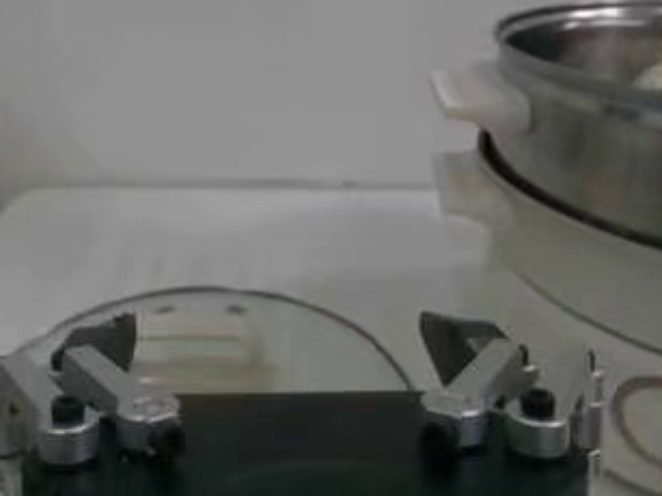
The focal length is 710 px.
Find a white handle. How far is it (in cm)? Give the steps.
Position in the image: (479, 100)
Opposite edges: (443, 110), (521, 93)
Apparent span = sqrt((521 - 443)^2 + (110 - 93)^2) = 80 px
Real span ≈ 4.2 cm
Distance from the camera = focal length * real span / apparent span = 710 * 4.2 / 80 = 37.3 cm
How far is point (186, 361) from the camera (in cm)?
41.6
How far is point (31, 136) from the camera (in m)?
0.775
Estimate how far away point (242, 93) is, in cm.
74.1
